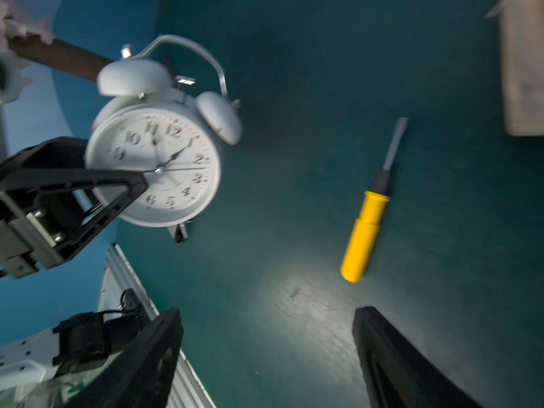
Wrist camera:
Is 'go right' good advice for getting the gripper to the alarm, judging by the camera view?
no
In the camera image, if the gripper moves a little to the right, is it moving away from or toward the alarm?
away from
